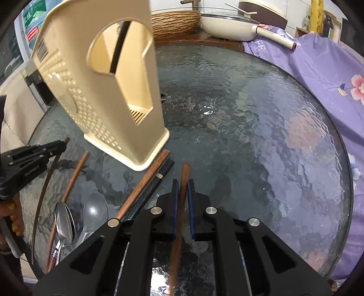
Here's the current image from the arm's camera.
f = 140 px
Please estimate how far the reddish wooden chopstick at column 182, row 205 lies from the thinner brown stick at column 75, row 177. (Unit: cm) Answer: 14.3
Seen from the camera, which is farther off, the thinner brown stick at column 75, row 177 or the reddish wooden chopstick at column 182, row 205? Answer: thinner brown stick
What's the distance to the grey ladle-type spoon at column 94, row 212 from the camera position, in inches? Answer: 4.8
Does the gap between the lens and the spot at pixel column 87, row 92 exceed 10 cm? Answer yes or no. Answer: No.
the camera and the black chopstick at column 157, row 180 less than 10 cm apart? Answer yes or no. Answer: No.
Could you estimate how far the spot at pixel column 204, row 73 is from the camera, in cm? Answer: 26.5
